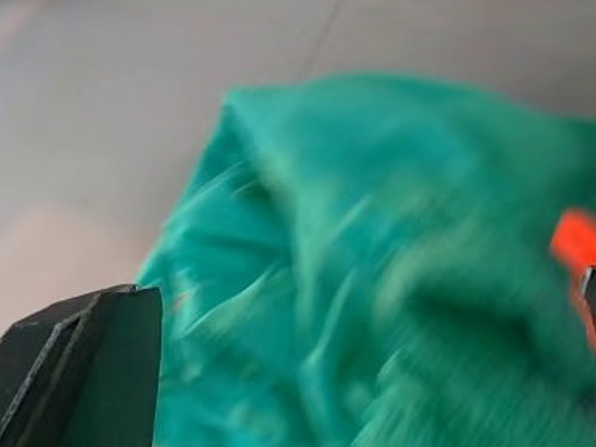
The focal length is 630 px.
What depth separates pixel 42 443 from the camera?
0.059 meters

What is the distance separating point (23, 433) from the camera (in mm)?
59

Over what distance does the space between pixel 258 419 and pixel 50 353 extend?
0.152 m

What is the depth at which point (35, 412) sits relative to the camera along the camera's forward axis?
61mm

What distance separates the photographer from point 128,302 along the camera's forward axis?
0.082 meters

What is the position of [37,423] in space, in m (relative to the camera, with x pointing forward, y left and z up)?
(0.060, 0.026, -0.020)

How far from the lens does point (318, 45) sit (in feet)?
1.262

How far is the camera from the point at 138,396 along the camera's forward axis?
83 millimetres

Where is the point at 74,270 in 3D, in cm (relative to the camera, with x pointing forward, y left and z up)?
(29.7, 10.6, -2.2)

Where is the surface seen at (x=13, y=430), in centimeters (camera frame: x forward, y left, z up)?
(6.0, 2.8, -2.0)

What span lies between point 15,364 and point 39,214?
0.282 m

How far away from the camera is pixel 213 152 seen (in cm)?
30.9

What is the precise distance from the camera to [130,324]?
82mm

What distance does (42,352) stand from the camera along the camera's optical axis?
70 mm
